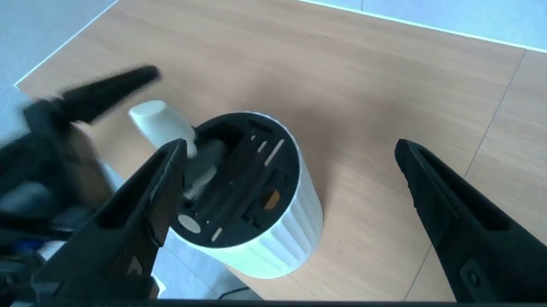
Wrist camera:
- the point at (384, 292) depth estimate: 37 cm.
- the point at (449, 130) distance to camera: 47 cm.
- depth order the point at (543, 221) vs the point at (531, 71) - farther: The point at (531, 71).
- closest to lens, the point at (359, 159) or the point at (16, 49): The point at (359, 159).
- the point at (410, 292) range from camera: 36 cm.
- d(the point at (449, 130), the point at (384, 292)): 29 cm.
